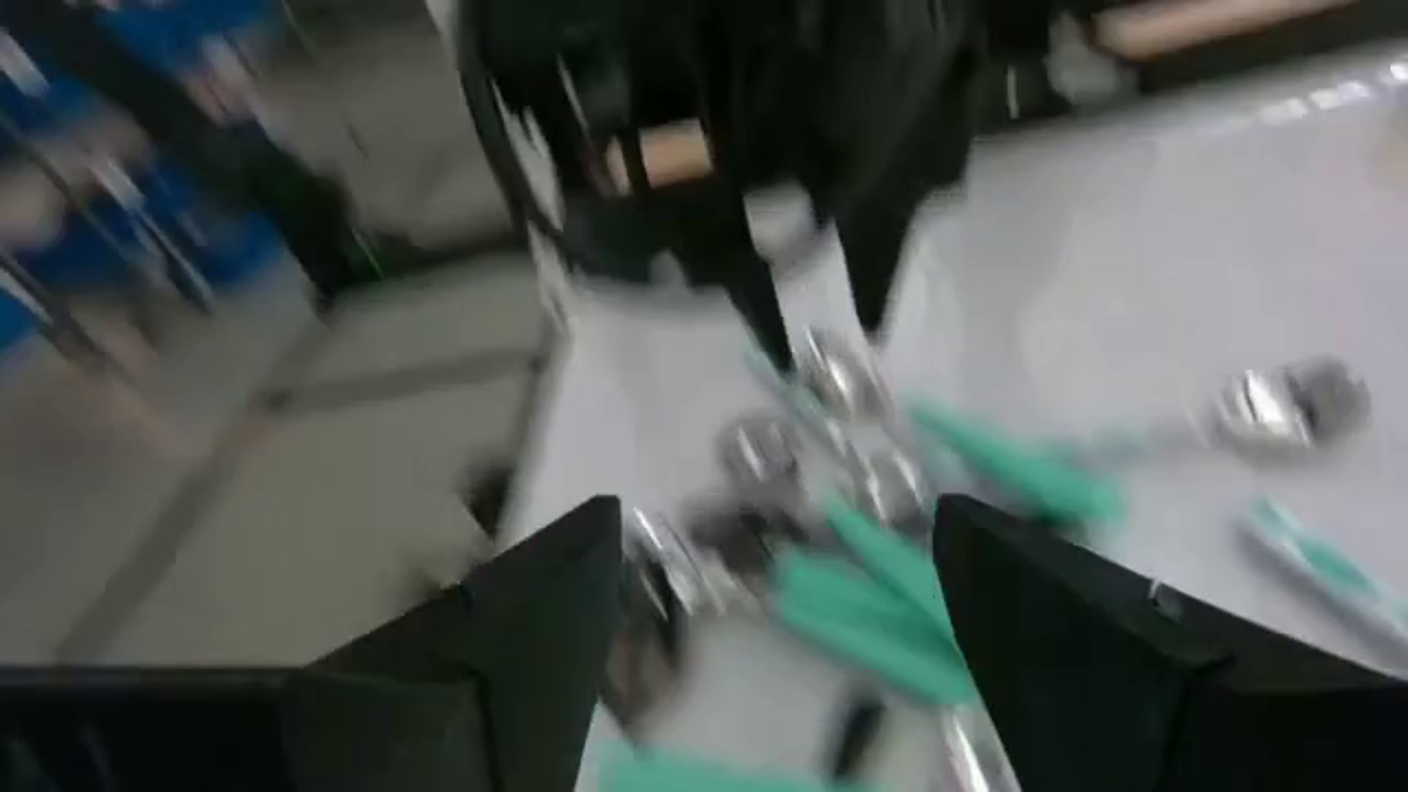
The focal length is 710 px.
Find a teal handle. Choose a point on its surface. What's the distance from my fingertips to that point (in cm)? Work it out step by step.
Where the fingertips would meet: at (775, 522), depth ≈ 10.9 cm
Teal handle: at (1079, 496), depth ≈ 28.1 cm
Forward = object depth − fingertip depth = 28.1 − 10.9 = 17.2 cm
Right of the fingertips ≈ 13.7 cm
Down from the fingertips ≈ 1.9 cm
Straight-line distance = √(forward² + right² + down²) = √(17.2² + 13.7² + 1.9²) = 22.1 cm
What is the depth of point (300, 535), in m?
1.760
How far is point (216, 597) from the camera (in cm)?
167.3
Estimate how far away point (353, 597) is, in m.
1.544
